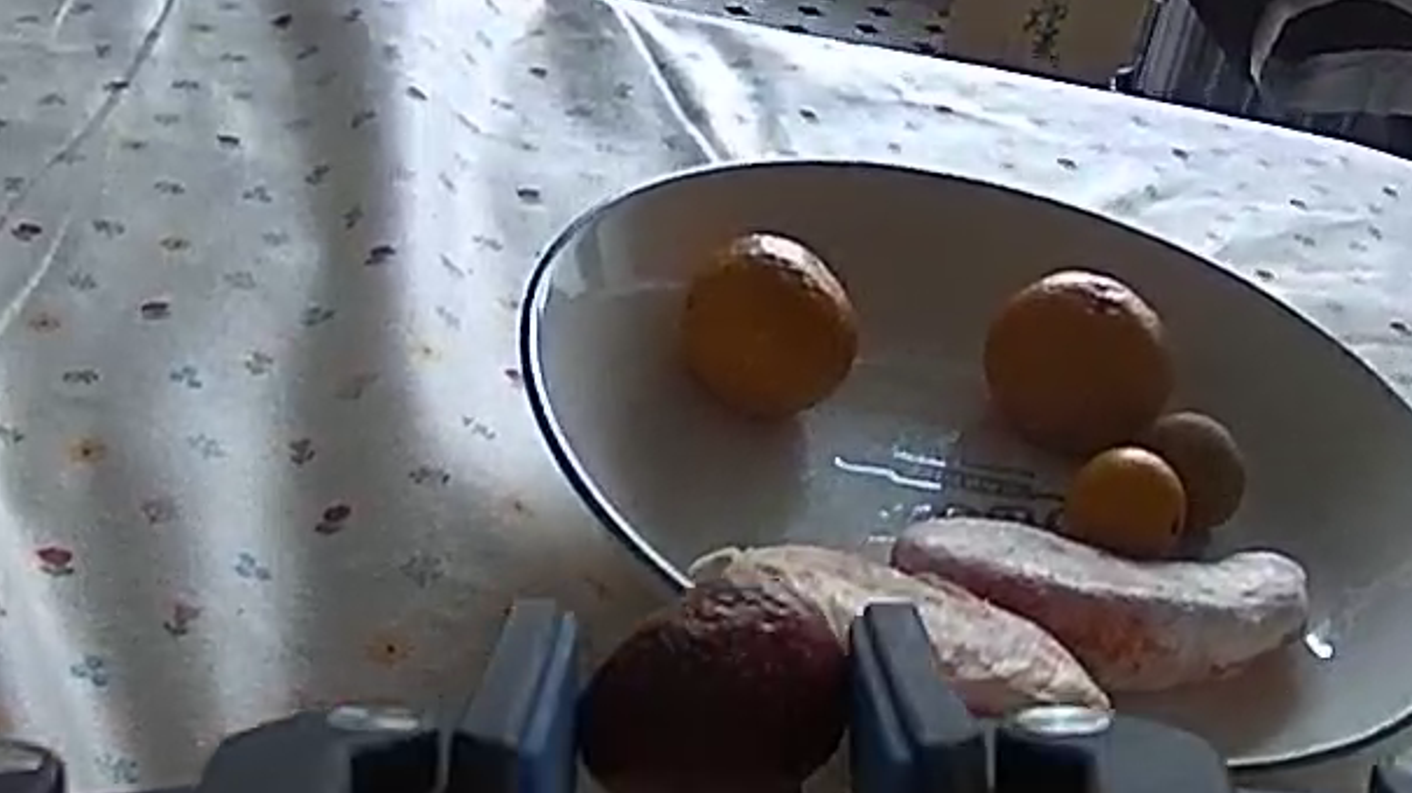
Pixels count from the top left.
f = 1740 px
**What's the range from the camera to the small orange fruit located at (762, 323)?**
374 millimeters

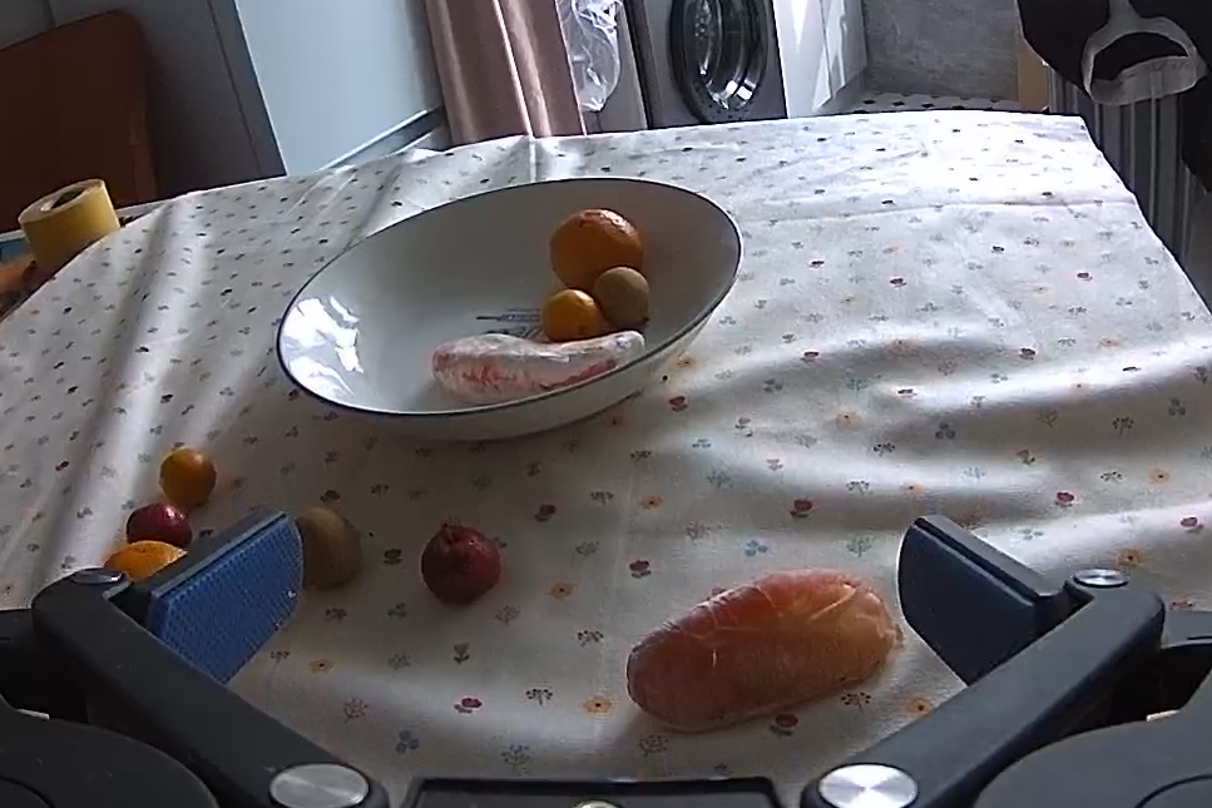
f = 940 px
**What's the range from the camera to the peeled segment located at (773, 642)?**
237 millimeters

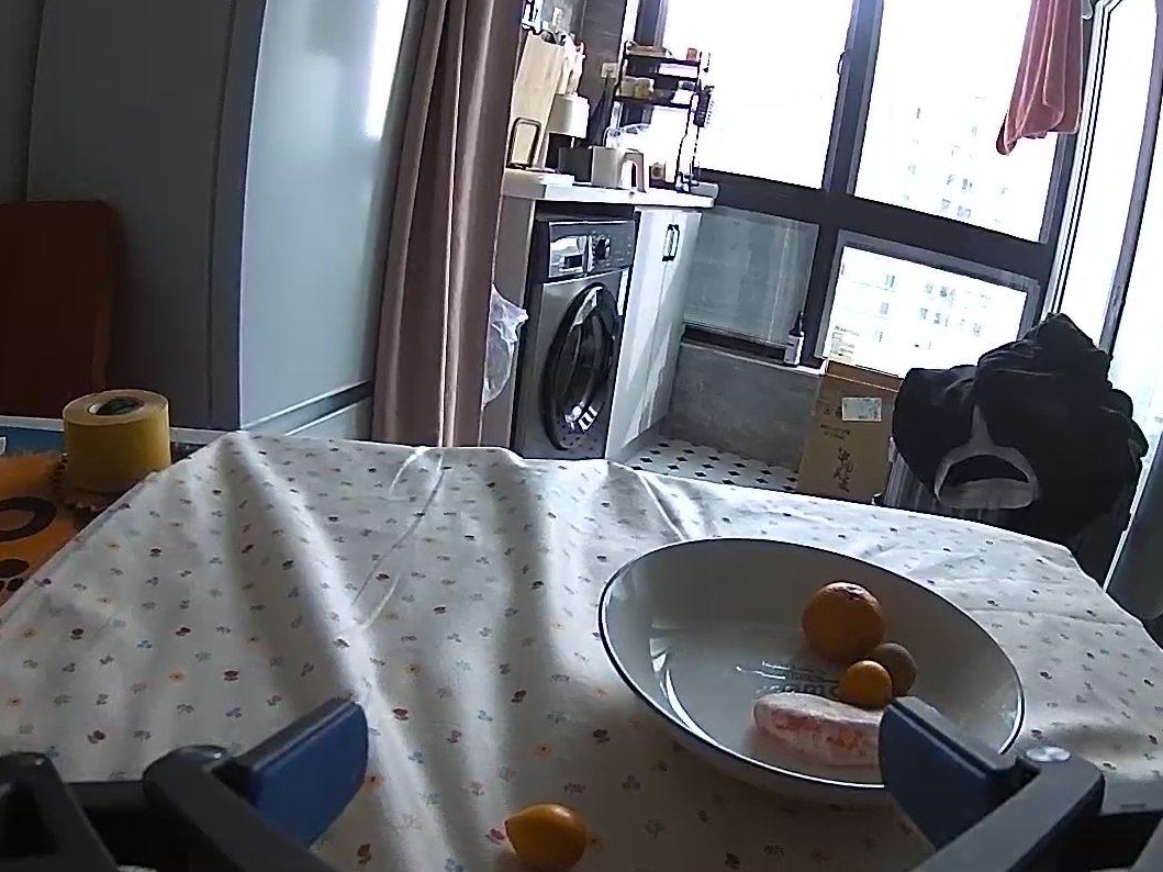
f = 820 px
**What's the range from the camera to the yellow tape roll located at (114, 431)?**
470 millimeters

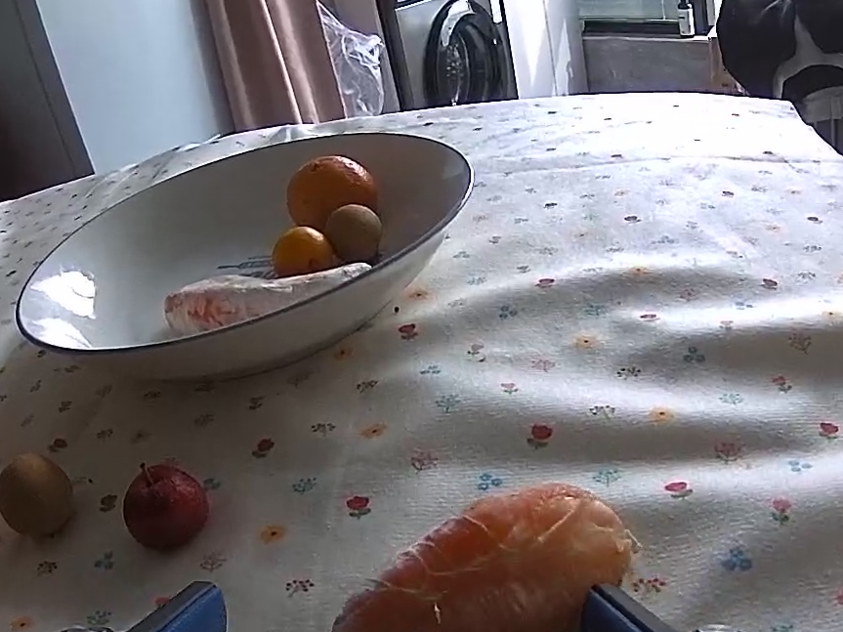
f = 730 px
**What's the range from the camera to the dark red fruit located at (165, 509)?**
203 millimeters

